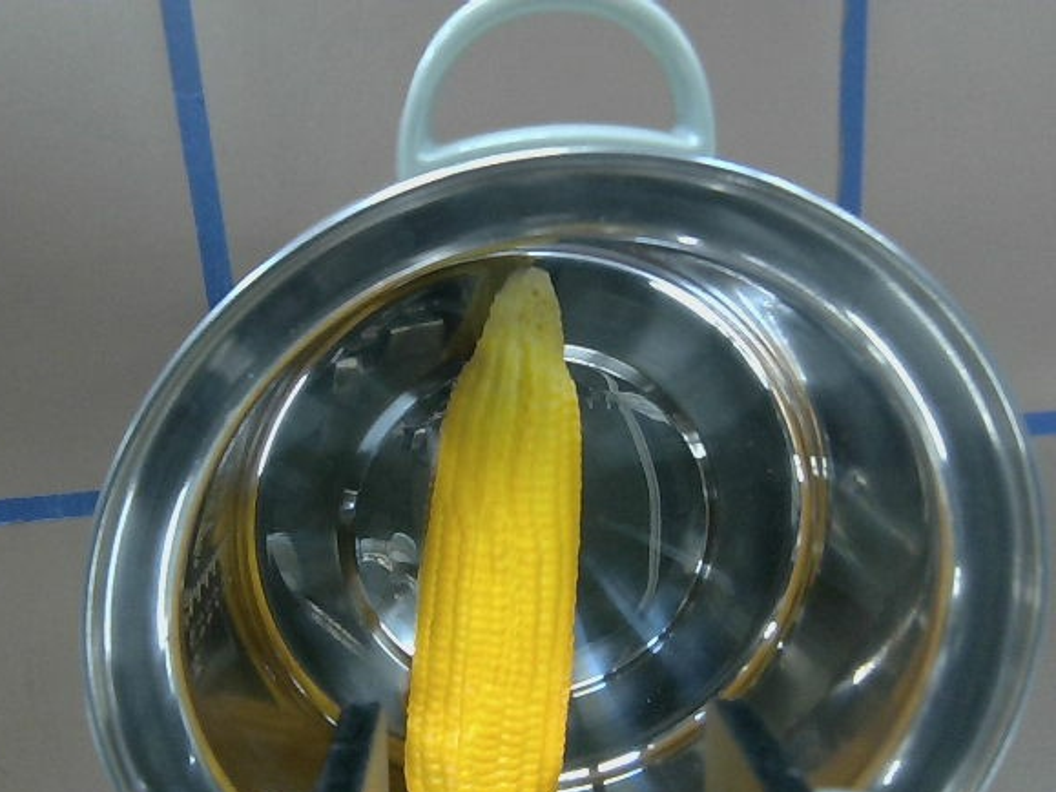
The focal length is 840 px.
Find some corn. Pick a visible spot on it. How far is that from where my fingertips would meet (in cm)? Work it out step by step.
Where the fingertips would meet: pixel (542, 744), depth ≈ 16.0 cm
Corn: pixel (498, 570), depth ≈ 24.5 cm
Forward = object depth - fingertip depth = 24.5 - 16.0 = 8.5 cm
Right of the fingertips ≈ -0.6 cm
Down from the fingertips ≈ -2.0 cm
Distance = sqrt(forward^2 + right^2 + down^2) = sqrt(8.5^2 + (-0.6)^2 + (-2.0)^2) = 8.8 cm
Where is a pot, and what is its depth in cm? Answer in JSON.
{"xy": [814, 548], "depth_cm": 27.7}
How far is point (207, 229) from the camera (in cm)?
29.9
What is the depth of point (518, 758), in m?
0.259
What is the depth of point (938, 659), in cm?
23.3
